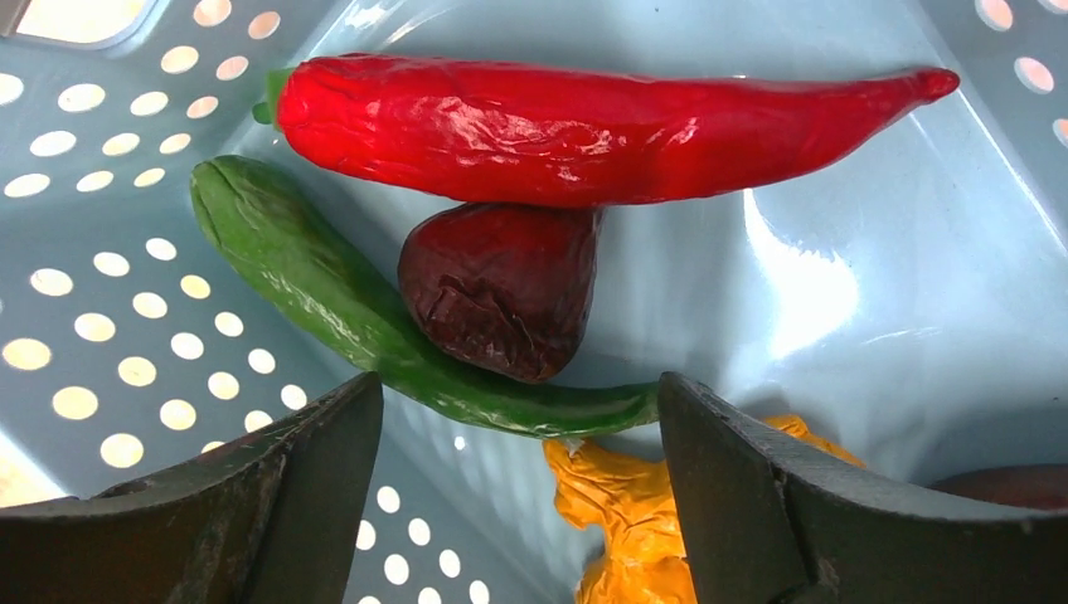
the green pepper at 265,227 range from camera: 15 cm
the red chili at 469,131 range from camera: 11 cm
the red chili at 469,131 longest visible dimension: 13 cm
